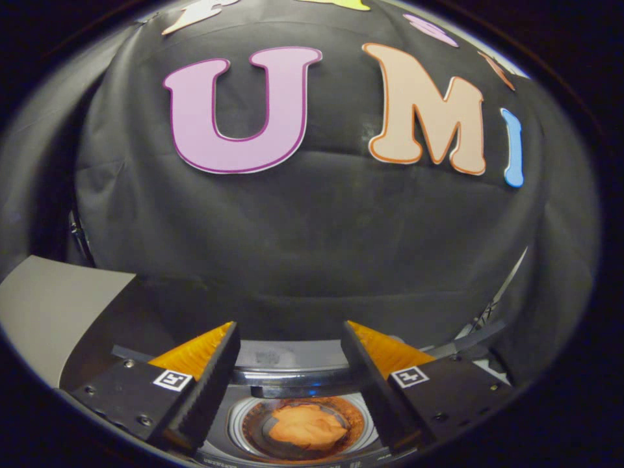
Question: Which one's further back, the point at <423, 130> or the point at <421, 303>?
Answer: The point at <421, 303>

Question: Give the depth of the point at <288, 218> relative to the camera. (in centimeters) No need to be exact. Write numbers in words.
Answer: Thirty-three centimetres

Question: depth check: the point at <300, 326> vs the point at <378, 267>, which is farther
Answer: The point at <300, 326>

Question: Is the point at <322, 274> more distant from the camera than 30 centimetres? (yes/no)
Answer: Yes

